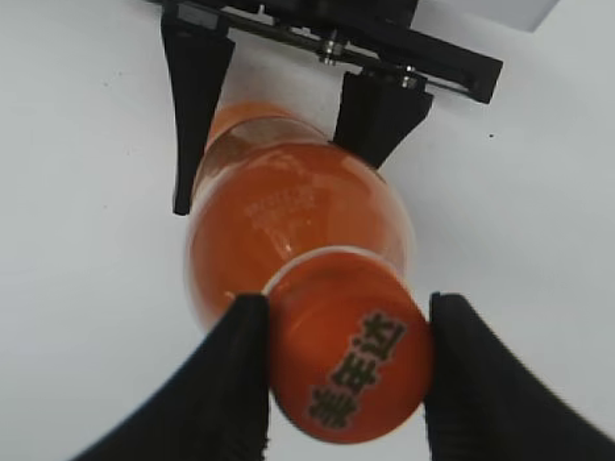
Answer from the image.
orange cap position in the image = [356, 376]
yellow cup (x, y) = Not in this picture
